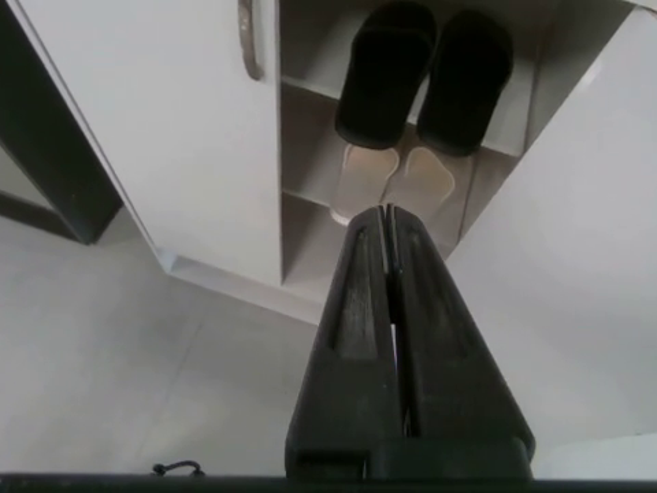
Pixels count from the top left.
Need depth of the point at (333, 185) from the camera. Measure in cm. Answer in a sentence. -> That's 63.8 centimeters.
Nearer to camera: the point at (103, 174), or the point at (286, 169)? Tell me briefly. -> The point at (286, 169).
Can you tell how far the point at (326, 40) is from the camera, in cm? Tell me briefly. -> Estimated at 50.9 centimeters.
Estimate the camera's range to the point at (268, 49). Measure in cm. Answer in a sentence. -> That's 44.0 centimeters.
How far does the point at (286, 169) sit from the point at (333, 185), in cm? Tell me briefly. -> Somewhere around 6.9 centimeters.
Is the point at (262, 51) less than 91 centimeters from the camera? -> yes
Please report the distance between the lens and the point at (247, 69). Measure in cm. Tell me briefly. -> Roughly 45.5 centimeters.
